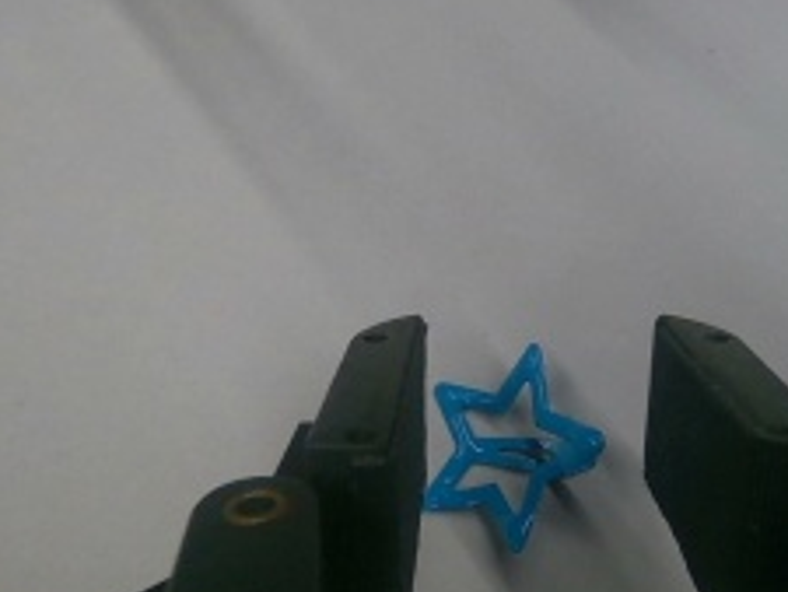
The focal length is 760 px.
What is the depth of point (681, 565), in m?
0.115
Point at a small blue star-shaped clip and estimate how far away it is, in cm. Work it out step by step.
Location: (548, 460)
Edge pixels: (445, 509), (545, 388)
Size in pixels = √((545 − 445)² + (509 − 388)²) = 157 px
Actual size ≈ 2.5 cm
Distance from the camera = focal length × actual size / size in pixels = 760 × 2.5 / 157 = 12.1 cm
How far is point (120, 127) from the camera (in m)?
0.152
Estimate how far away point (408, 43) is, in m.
0.153
